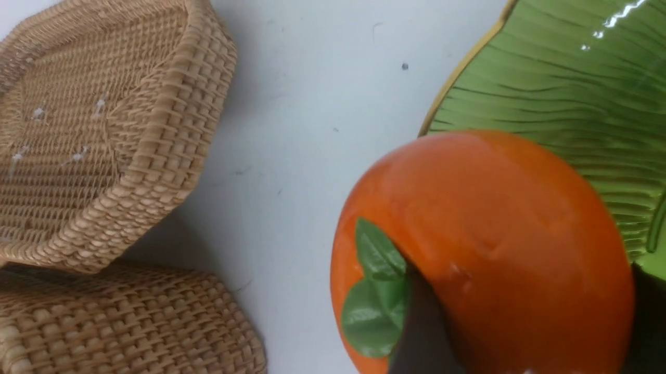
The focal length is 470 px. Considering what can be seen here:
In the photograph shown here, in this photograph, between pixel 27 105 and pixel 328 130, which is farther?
pixel 27 105

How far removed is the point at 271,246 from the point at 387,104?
0.350ft

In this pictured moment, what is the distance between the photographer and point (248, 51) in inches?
10.82

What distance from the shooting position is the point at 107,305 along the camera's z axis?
24.6 cm

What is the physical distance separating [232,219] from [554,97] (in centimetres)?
19.3

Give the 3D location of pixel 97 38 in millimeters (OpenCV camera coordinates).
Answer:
(-171, -109, 330)

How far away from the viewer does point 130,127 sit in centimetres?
27.3

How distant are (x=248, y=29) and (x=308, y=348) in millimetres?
183

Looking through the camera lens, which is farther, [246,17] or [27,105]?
[27,105]

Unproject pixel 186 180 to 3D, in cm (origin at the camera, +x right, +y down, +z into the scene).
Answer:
(-7.7, -0.7, 23.2)

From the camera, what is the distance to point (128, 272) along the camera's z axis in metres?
0.295

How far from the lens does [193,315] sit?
0.882ft

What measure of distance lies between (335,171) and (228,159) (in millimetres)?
83

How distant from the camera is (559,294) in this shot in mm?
83

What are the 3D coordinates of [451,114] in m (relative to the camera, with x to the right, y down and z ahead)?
(0.039, -0.029, 0.170)

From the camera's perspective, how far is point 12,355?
203 millimetres

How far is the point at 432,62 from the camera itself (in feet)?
0.673

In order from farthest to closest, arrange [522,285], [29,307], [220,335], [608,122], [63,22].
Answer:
[63,22] → [220,335] → [29,307] → [608,122] → [522,285]

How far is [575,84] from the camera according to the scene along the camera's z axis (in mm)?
163

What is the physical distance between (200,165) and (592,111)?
0.574ft

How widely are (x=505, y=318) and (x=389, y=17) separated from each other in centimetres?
17.0

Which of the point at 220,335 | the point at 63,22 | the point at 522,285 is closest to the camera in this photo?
the point at 522,285

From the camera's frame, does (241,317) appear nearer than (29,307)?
No
